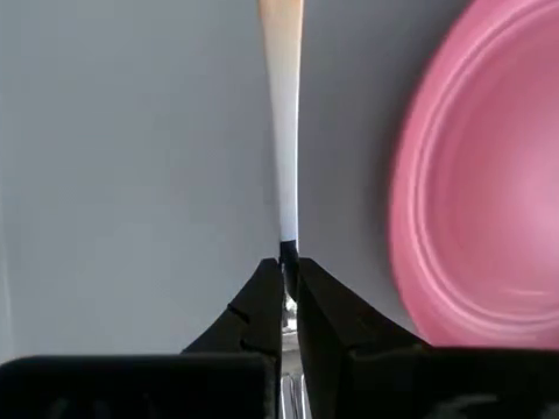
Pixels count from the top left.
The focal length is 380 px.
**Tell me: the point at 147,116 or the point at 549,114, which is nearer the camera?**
point at 147,116

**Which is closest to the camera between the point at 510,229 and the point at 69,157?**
point at 69,157

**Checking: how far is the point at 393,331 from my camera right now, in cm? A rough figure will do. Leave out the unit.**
7

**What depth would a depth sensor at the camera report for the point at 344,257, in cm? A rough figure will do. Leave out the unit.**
21

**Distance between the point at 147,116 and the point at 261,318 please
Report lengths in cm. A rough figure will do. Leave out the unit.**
13

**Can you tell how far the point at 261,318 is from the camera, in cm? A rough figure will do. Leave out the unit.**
7

